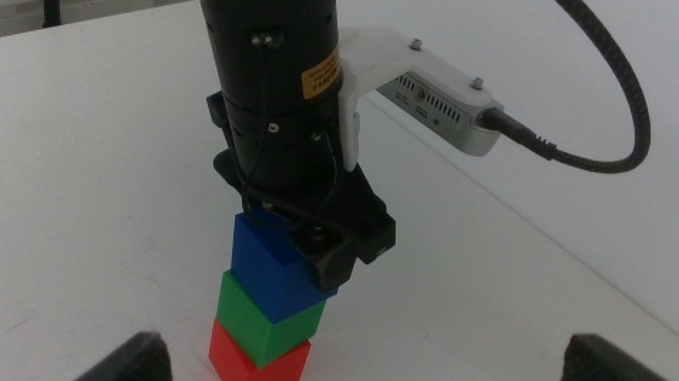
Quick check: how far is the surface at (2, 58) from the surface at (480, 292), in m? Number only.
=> 0.534
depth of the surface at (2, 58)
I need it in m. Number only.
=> 0.667
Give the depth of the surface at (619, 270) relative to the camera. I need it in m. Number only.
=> 0.637
